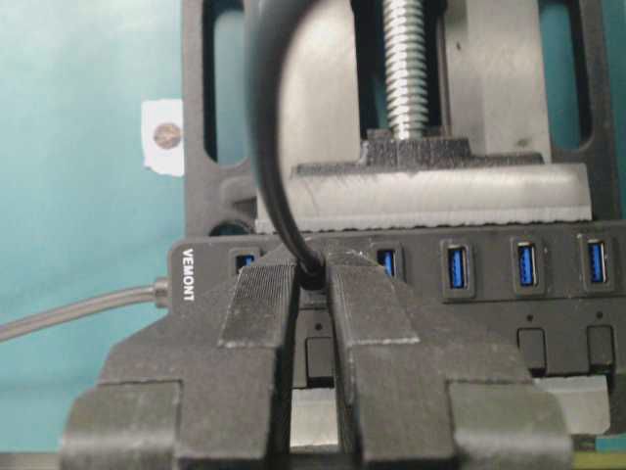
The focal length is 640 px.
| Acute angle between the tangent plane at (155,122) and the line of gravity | 88 deg |
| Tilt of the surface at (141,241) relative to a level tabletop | 0 deg |
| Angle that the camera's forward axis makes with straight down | 5 deg |
